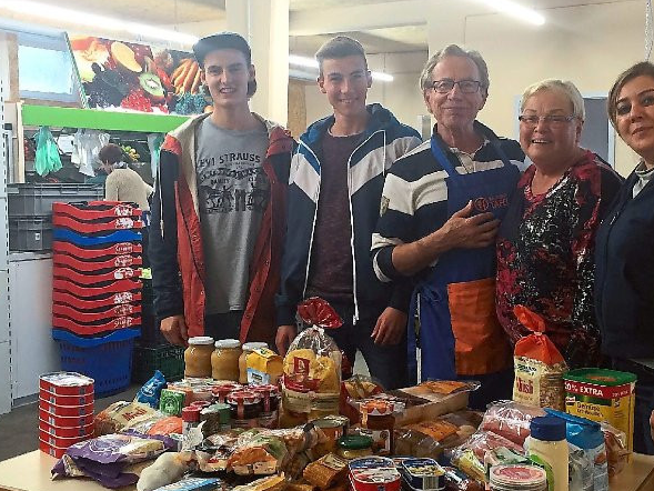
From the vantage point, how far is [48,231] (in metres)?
6.23

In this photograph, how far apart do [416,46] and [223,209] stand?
1370cm

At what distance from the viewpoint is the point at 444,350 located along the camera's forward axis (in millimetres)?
2694

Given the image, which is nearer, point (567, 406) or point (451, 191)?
point (567, 406)

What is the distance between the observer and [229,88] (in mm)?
3236

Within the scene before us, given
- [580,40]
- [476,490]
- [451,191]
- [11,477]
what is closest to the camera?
[476,490]

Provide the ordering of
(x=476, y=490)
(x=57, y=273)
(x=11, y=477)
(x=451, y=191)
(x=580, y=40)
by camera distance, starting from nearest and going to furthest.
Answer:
1. (x=476, y=490)
2. (x=11, y=477)
3. (x=451, y=191)
4. (x=57, y=273)
5. (x=580, y=40)

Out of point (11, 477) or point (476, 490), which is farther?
point (11, 477)

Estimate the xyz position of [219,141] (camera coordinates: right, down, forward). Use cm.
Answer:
(-41, -40, 328)

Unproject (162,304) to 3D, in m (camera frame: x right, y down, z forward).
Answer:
(-0.64, 0.23, 3.35)

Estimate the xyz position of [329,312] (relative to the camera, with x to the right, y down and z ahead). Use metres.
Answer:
(0.01, 0.18, 2.29)

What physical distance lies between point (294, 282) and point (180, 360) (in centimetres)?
371

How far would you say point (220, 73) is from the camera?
3.23 m

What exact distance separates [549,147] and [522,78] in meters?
9.20

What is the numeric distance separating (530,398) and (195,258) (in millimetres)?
1625

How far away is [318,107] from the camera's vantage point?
1831 centimetres

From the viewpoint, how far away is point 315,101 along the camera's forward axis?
18.3 m

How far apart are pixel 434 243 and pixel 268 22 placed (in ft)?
14.9

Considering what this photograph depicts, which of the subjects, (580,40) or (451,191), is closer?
(451,191)

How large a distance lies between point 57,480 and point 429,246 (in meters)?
1.27

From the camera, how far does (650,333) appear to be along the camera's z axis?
2.22 meters

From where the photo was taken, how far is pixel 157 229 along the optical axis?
11.1ft

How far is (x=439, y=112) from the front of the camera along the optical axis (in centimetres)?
274
